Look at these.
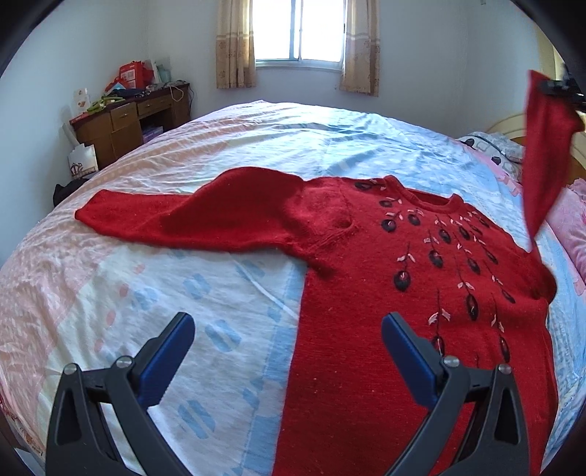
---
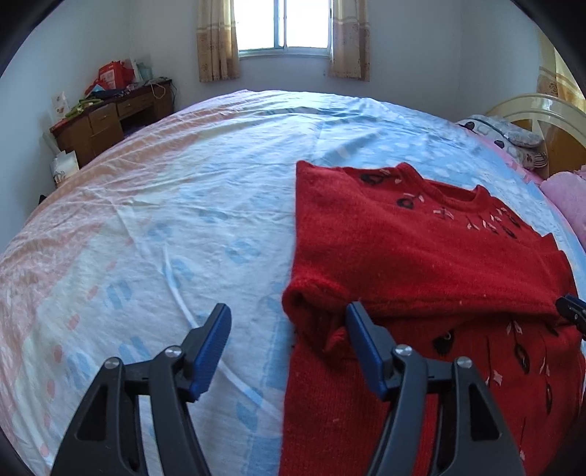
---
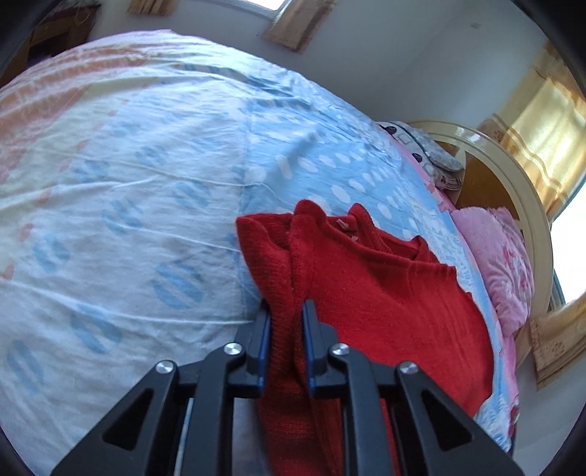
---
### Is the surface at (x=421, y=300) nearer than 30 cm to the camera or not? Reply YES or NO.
YES

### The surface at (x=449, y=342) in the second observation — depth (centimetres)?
Around 10.4 cm.

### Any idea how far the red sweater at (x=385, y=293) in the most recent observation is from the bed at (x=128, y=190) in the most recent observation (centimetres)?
Around 21.7 cm.

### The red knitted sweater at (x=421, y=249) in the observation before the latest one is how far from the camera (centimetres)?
Around 13.2 cm.

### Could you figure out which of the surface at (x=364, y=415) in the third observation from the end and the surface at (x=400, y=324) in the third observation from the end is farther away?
Looks like the surface at (x=364, y=415) in the third observation from the end.

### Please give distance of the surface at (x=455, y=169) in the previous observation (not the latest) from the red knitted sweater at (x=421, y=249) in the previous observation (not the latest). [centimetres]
Somewhere around 31.9 cm.

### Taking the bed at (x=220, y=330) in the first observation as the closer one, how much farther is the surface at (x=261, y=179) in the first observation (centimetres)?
Estimated 11.1 cm.

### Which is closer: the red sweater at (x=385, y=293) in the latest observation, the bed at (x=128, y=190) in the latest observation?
That's the bed.

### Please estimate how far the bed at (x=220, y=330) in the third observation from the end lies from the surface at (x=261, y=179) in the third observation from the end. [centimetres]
Best guess: 19.0 cm.

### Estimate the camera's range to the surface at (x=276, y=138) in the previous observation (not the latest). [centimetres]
35.4 cm.

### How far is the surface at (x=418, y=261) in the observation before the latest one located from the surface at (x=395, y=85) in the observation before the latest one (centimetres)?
210.0 cm or so.

